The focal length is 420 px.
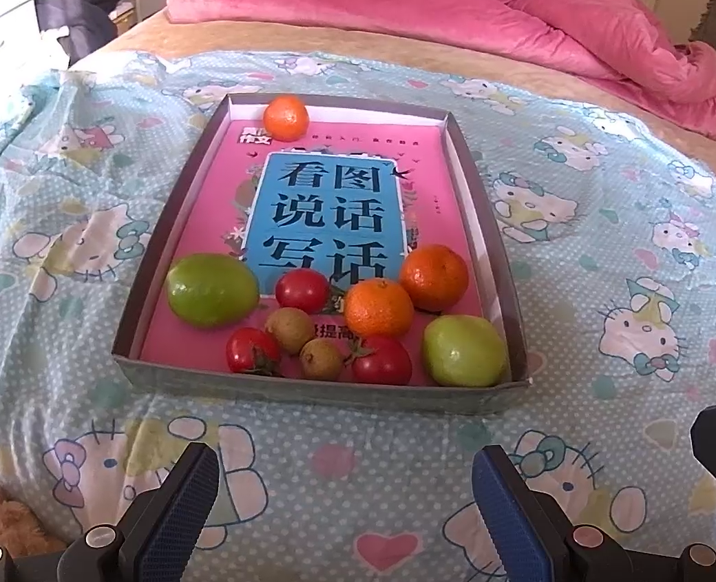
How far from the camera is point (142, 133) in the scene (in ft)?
1.23

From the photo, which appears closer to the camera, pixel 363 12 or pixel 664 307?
pixel 664 307

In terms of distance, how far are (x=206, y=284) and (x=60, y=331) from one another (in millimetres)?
112

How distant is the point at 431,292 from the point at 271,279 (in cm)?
10.1

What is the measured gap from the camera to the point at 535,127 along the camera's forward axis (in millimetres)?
496

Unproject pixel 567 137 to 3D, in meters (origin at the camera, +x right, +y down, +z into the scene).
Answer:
(0.277, -0.211, 0.493)

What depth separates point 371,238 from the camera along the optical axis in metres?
0.30

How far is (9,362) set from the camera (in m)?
0.20

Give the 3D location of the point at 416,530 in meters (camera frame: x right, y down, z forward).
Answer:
(0.030, 0.119, 0.187)

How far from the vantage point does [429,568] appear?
181mm

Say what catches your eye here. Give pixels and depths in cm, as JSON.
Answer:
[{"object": "shallow grey box tray", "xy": [489, 212], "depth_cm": 29.8}]

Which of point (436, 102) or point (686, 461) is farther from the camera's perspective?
point (436, 102)

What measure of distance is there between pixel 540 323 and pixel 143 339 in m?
0.26

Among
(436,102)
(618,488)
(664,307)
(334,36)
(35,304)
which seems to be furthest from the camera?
(334,36)

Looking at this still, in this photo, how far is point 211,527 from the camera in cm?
17.9

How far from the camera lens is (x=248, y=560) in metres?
0.17

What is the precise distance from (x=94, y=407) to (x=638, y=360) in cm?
37.3

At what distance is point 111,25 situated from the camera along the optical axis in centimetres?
117.2
